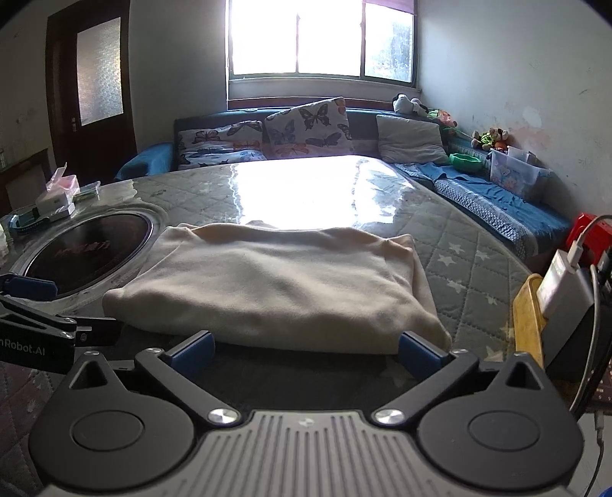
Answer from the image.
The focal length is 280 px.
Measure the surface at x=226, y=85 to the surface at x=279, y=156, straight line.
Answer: 2.5 feet
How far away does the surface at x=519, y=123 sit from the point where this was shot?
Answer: 4.9 feet
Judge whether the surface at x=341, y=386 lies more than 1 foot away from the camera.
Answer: No
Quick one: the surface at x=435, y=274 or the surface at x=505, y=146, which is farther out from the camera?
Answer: The surface at x=505, y=146
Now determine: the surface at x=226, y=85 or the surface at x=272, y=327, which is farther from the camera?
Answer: The surface at x=226, y=85
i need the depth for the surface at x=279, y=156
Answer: 6.1 feet
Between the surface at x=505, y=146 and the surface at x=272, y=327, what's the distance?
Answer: 7.6 feet
